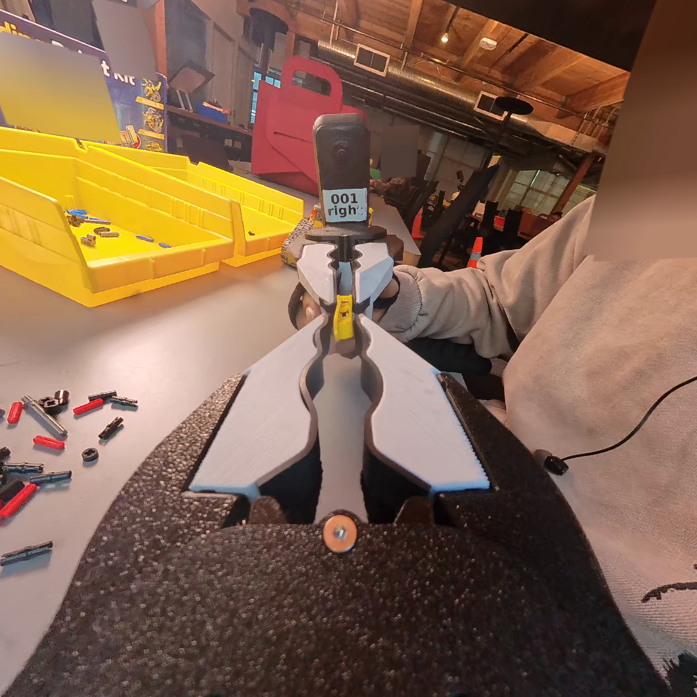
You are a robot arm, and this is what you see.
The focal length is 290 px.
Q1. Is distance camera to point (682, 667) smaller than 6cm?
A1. no

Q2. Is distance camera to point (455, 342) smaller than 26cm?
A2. no

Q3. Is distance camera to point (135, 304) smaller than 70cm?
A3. yes

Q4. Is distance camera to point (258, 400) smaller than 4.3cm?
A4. no

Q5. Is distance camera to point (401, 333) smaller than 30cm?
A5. no

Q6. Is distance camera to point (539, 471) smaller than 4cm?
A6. no

